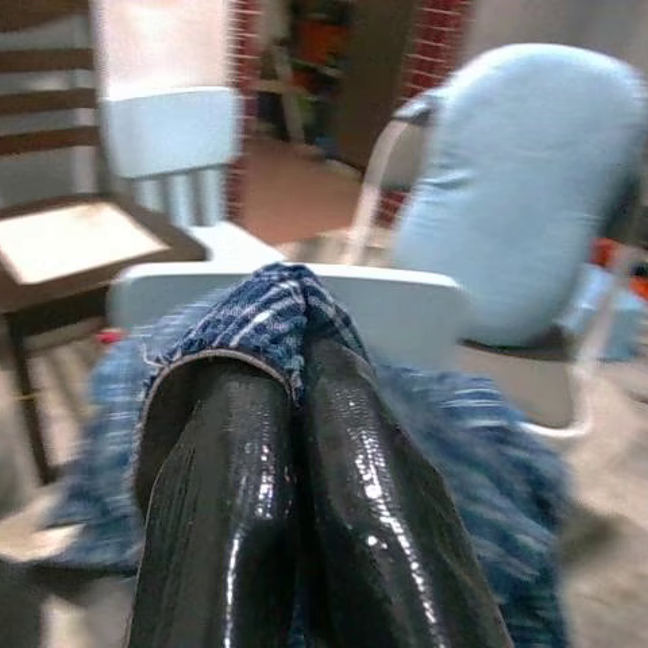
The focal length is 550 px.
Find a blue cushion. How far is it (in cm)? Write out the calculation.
Location: (537, 141)
Edges: (424, 165), (610, 218)
Span in pixels = sqrt((610 - 424)^2 + (218 - 165)^2) = 193 px
Actual span: about 29.4 cm
Distance from the camera = focal length * actual span / span in pixels = 550 * 29.4 / 193 = 83.8 cm
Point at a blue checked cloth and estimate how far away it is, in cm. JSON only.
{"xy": [282, 309], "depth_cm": 8.9}
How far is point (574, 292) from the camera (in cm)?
86.1
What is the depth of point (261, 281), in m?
0.10
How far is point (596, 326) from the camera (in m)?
0.90
